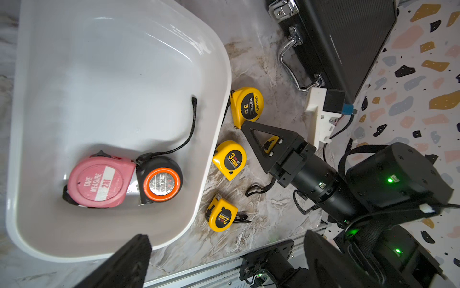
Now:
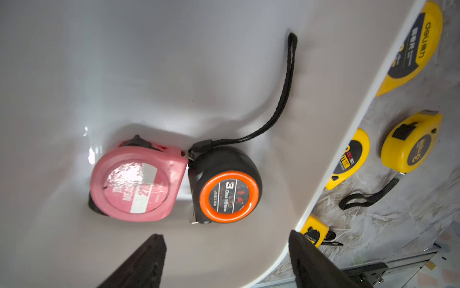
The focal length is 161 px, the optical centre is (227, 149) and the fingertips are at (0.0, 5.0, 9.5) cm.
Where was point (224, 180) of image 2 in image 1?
[158, 174]
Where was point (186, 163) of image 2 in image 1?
[134, 166]
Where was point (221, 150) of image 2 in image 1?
[157, 158]
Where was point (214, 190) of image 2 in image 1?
[152, 180]
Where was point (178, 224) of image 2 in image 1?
[129, 211]
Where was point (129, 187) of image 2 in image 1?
[95, 182]
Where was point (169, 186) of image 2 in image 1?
[123, 181]
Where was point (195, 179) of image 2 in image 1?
[140, 174]
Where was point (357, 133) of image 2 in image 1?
[235, 146]
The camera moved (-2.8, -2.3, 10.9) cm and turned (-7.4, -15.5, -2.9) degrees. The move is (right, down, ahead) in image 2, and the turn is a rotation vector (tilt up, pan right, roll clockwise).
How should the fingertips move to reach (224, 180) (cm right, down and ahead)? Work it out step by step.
In image 1: (158, 174)
Lens distortion: small, but non-square pixels can throw off triangulation
Depth by eye ≈ 11.4 cm
Right of the camera ≈ -0.2 cm
Down from the camera ≈ 2.0 cm
From the fingertips = (right, down, depth) − fingertips = (-0.2, 2.0, 11.4) − (0.0, 5.0, 9.5) = (-0.2, -3.0, 1.9) cm
Would closing now pinch that exact spot? no
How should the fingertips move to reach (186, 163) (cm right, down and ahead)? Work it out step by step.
In image 1: (134, 166)
Lens distortion: small, but non-square pixels can throw off triangulation
Depth by eye ≈ 11.9 cm
Right of the camera = (x − centre x) × depth / focal length = (186 − 227) × 11.9 / 161 = -3.0 cm
Down from the camera = (y − centre y) × depth / focal length = (163 − 149) × 11.9 / 161 = 1.0 cm
From the fingertips = (right, down, depth) − fingertips = (-3.0, 1.0, 11.9) − (0.0, 5.0, 9.5) = (-3.0, -4.0, 2.4) cm
Would closing now pinch that exact spot? no
